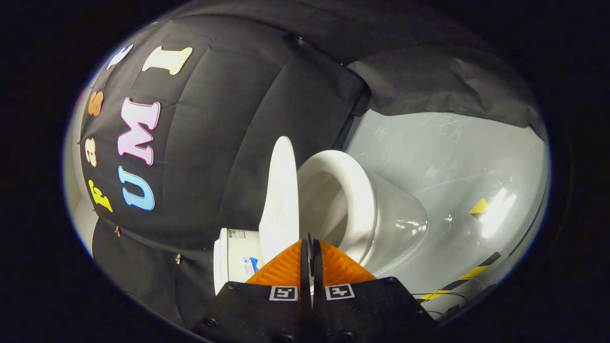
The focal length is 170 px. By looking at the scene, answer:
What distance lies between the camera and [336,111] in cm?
73.2

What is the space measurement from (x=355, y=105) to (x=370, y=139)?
0.730 ft

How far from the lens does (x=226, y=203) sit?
832mm

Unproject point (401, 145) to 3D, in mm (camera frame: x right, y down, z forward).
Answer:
(424, -134, 637)

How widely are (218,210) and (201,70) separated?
32.56 inches

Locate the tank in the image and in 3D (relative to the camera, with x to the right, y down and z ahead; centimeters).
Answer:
[240, 257], at (-21.9, 32.9, 46.1)

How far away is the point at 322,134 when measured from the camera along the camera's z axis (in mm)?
779

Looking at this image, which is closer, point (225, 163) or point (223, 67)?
point (223, 67)

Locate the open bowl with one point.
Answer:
(358, 208)

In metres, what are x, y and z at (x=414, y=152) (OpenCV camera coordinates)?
(0.448, -0.092, 0.577)

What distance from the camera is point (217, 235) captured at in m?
0.95

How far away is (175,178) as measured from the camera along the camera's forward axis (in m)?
0.67

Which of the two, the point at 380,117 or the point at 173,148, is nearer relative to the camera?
the point at 173,148

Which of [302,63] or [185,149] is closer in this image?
[302,63]

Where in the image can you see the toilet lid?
(280, 198)

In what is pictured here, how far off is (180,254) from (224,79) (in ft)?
4.63

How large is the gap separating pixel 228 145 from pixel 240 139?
6.1cm

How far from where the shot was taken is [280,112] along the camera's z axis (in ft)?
2.17

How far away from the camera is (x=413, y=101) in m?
0.57

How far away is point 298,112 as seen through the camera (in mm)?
683
